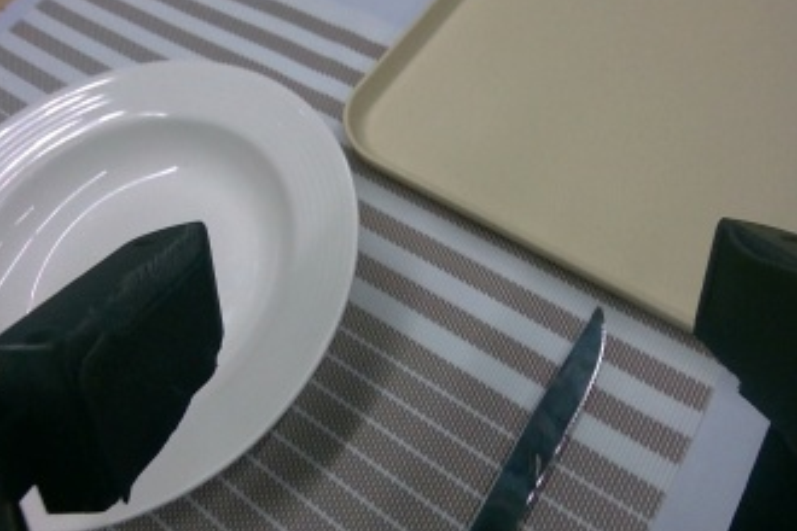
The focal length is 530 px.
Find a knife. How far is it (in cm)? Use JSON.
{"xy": [544, 438], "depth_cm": 19.9}
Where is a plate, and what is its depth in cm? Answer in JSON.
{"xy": [102, 196], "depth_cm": 26.2}
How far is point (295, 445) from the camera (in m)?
0.211
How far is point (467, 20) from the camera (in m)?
0.304
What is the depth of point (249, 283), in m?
0.238
